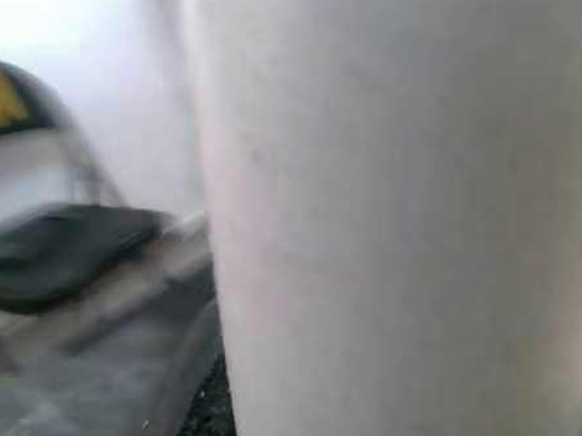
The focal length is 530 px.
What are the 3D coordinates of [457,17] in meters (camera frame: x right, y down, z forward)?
(0.013, -0.015, 0.040)

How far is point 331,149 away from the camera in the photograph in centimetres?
4.6

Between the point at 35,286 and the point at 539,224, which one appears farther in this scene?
the point at 35,286

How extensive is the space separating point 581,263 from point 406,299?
1.8 cm

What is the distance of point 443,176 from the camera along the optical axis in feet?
0.145

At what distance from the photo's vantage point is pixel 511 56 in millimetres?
40

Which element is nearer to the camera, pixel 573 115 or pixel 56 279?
pixel 573 115

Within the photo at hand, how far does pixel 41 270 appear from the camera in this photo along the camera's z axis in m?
0.882

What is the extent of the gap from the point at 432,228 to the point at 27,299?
35.77 inches

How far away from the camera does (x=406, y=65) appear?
0.137ft

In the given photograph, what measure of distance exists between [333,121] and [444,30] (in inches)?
0.45

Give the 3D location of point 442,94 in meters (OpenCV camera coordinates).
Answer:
(0.012, -0.010, 0.042)

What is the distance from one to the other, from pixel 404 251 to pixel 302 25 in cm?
2.1

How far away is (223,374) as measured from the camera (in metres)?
0.063

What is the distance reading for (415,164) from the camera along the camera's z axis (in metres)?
0.044

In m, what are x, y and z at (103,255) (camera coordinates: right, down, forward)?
(-0.311, 0.063, 0.903)

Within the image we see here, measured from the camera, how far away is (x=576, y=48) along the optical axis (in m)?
0.041

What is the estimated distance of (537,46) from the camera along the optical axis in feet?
0.132

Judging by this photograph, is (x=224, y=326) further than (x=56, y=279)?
No

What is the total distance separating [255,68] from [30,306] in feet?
2.975
